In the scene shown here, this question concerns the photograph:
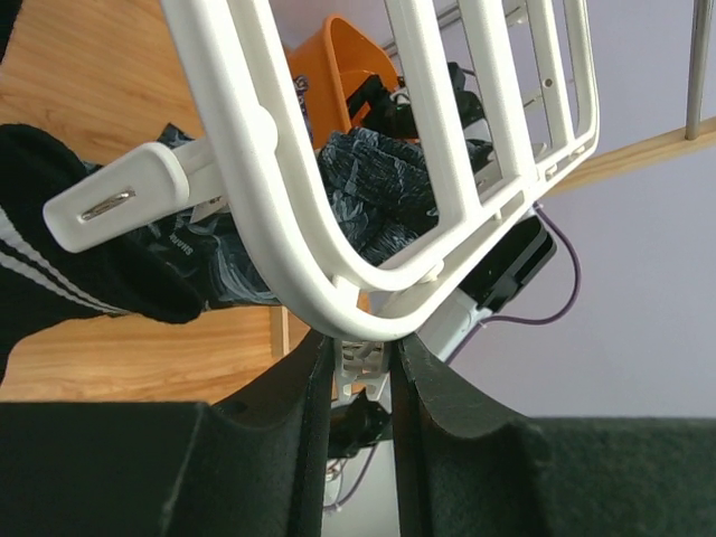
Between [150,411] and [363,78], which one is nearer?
[150,411]

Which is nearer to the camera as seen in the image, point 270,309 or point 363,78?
point 270,309

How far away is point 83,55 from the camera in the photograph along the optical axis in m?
0.507

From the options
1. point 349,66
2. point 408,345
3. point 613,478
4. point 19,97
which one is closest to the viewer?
point 613,478

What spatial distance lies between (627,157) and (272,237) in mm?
433

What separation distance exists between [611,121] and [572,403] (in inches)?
19.48

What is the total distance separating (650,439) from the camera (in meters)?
0.033

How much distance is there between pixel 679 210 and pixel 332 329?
30.81 inches

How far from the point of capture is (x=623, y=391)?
0.725m

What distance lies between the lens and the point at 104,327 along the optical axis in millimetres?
454

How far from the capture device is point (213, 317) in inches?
22.59

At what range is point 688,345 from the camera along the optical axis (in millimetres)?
678

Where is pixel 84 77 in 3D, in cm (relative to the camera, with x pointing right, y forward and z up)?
(-32.7, 50.1, 22.6)

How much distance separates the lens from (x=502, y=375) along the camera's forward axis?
835mm

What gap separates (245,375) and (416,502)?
551 mm

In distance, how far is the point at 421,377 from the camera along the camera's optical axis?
9.4 cm

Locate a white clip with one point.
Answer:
(360, 364)

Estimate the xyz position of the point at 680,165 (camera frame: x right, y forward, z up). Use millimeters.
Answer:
(499, 682, 169)
